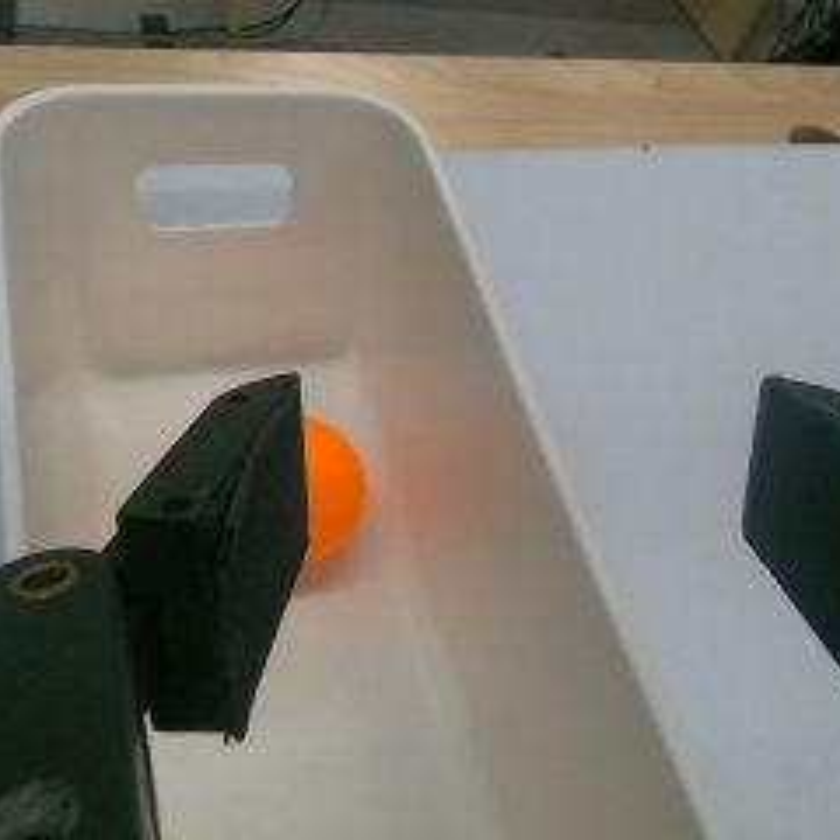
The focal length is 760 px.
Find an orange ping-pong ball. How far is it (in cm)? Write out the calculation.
Position in the image: (334, 470)
Edge pixels: (336, 428), (336, 551)
Span in the image = 551 - 428 = 123 px
Real span ≈ 3.3 cm
Distance from the camera = focal length * real span / span in the image = 760 * 3.3 / 123 = 20.4 cm
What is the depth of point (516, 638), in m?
0.172
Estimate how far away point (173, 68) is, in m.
0.366
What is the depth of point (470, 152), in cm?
34.8
